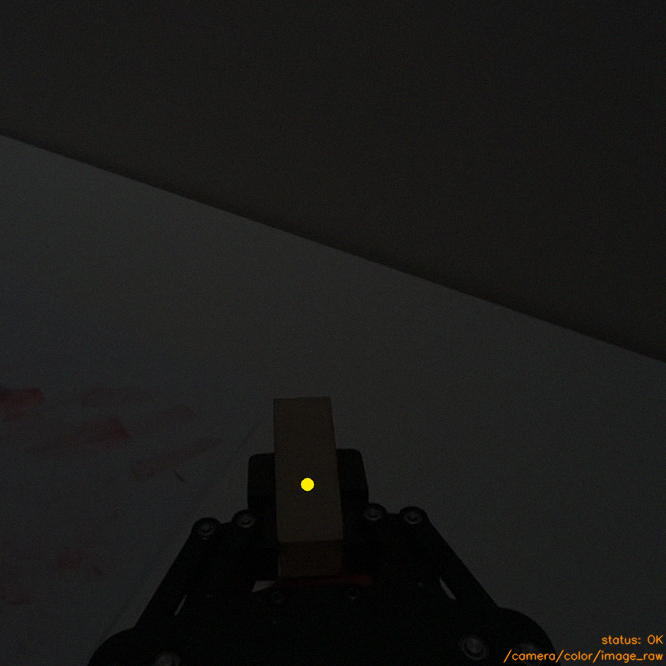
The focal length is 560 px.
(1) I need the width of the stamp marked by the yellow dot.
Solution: 1.7 centimeters
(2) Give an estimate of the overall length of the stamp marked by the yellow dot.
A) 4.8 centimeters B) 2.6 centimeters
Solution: A
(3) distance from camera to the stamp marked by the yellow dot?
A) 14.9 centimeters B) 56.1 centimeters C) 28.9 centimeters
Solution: A
